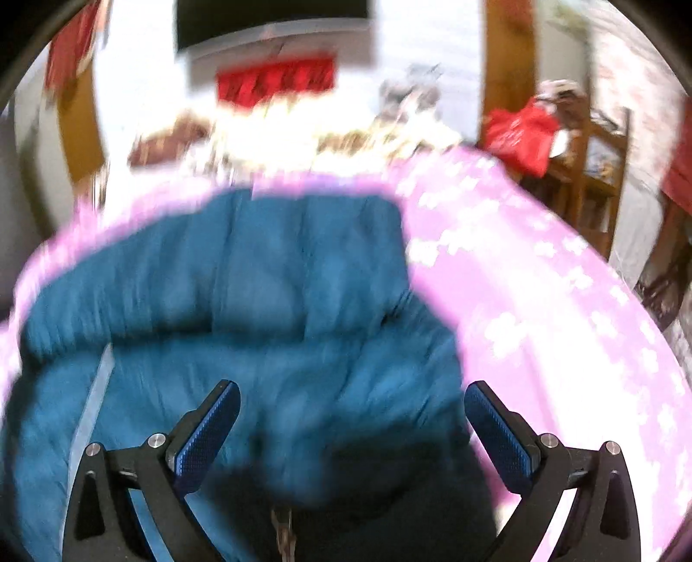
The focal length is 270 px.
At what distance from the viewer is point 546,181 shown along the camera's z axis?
2.492 ft

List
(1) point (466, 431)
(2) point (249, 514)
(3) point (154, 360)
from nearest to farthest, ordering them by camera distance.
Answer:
(2) point (249, 514)
(1) point (466, 431)
(3) point (154, 360)

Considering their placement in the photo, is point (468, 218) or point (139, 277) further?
point (468, 218)

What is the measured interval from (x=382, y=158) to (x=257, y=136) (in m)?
0.453

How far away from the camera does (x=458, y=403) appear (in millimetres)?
147

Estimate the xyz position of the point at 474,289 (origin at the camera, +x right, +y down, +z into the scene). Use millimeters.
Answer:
(129, -18, 253)

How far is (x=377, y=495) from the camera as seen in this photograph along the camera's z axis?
0.112 m

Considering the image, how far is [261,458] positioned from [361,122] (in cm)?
100.0

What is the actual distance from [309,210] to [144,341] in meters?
0.193

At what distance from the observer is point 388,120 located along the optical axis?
2.920ft

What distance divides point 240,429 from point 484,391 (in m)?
0.130

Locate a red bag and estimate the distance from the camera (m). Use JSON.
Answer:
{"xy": [523, 133], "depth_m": 0.695}

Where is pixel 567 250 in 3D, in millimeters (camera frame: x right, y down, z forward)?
(354, -92, 318)

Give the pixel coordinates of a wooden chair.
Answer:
[601,173]

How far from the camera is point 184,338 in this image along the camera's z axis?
0.183 meters

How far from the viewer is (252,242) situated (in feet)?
0.673

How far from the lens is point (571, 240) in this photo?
347 millimetres

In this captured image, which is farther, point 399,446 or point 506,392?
point 506,392

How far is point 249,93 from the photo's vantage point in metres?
0.765
